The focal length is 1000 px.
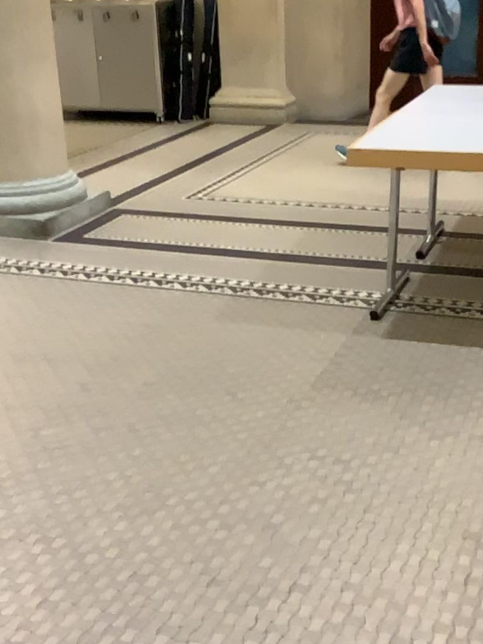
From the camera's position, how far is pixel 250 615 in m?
2.33

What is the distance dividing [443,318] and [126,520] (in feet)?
5.91

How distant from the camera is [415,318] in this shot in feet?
13.3

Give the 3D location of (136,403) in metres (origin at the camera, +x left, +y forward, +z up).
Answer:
(0.36, 3.44, -0.28)

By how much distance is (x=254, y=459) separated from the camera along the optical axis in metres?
3.04

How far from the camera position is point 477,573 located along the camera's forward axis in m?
2.44

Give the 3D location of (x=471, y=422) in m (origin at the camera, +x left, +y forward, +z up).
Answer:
(-0.74, 3.20, -0.32)

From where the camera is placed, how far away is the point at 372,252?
4848mm

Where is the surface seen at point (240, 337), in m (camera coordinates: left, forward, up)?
(0.00, 3.97, -0.06)

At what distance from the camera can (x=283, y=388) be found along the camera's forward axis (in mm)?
3499

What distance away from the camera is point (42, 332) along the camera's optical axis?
13.4 ft

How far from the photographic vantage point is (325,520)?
2.70 meters

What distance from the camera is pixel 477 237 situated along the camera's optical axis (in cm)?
486
